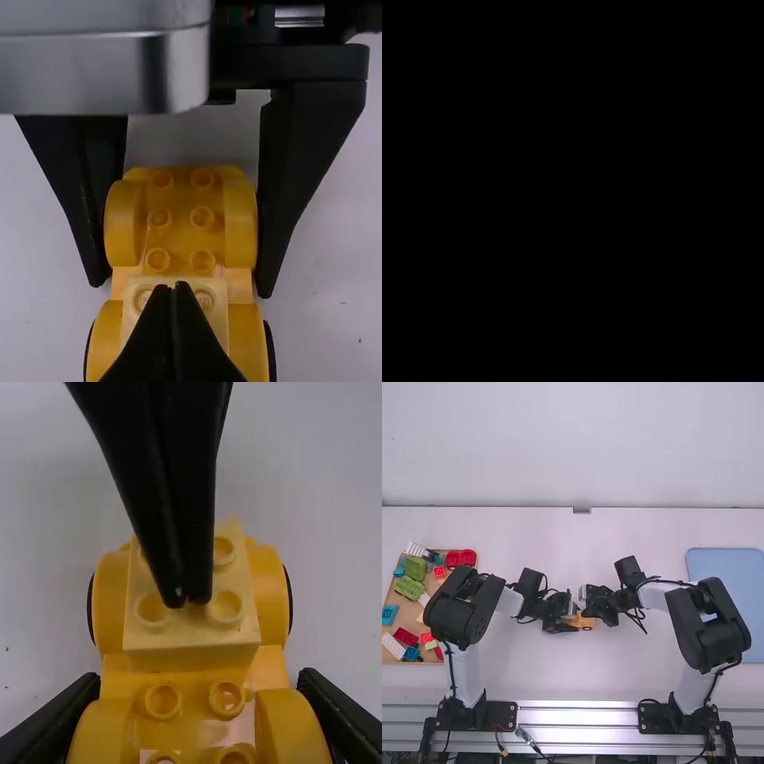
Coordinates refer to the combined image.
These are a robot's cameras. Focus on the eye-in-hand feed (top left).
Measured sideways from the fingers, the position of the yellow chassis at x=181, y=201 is 0.4 cm right.
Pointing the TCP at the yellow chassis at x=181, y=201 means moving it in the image up.
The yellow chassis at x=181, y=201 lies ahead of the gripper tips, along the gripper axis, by 3.6 cm.
